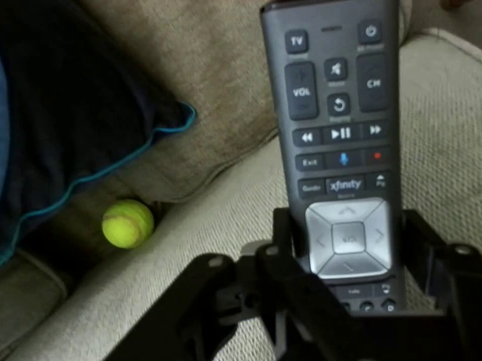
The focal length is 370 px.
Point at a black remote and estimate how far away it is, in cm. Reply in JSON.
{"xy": [330, 38], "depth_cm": 12.7}
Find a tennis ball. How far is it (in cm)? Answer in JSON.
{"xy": [129, 221], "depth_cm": 46.6}
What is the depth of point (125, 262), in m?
0.415
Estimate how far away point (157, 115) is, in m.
0.402
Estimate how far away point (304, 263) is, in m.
0.153
